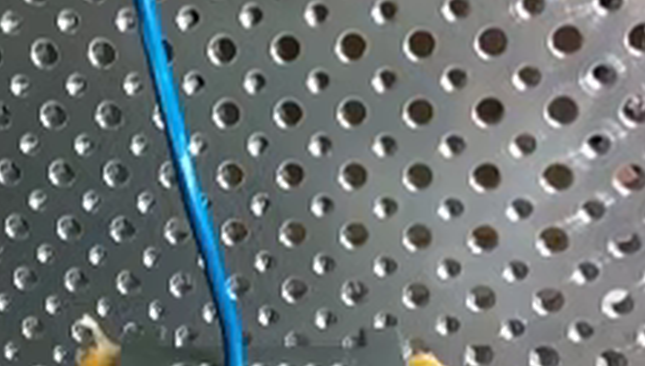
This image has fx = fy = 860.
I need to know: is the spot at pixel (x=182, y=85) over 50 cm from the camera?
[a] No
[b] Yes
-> [a] No
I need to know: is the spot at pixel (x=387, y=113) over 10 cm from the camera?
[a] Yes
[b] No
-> [a] Yes
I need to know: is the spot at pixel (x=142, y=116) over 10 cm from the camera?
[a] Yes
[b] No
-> [a] Yes
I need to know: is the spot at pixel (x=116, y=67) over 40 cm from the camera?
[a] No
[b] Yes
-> [a] No
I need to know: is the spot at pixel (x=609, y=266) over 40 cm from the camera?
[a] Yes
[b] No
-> [b] No
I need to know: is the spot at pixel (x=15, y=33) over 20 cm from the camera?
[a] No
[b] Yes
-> [b] Yes
